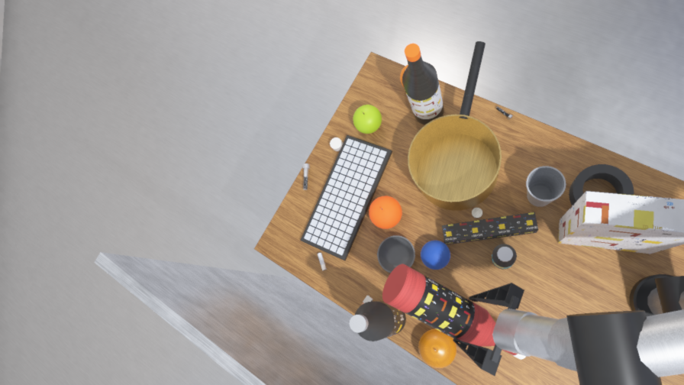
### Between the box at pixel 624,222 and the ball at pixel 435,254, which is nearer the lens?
the box

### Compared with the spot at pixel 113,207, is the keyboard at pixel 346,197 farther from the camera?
no

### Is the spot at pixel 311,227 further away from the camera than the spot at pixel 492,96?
no

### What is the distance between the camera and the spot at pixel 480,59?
approx. 101.9 centimetres

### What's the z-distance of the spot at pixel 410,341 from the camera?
approx. 105.6 centimetres

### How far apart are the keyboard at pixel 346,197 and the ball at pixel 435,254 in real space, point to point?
approx. 27.4 centimetres

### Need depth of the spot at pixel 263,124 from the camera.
approx. 219.8 centimetres

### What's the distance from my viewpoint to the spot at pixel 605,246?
approx. 95.5 centimetres

